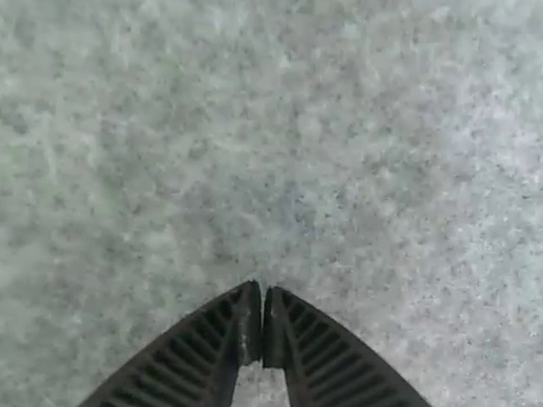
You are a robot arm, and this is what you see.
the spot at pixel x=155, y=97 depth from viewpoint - 0.12 m.
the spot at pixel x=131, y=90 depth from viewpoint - 0.11 m.
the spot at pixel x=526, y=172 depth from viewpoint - 0.13 m.
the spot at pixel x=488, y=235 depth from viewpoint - 0.13 m.
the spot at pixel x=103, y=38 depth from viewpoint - 0.11 m.
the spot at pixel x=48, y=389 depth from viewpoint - 0.12 m.
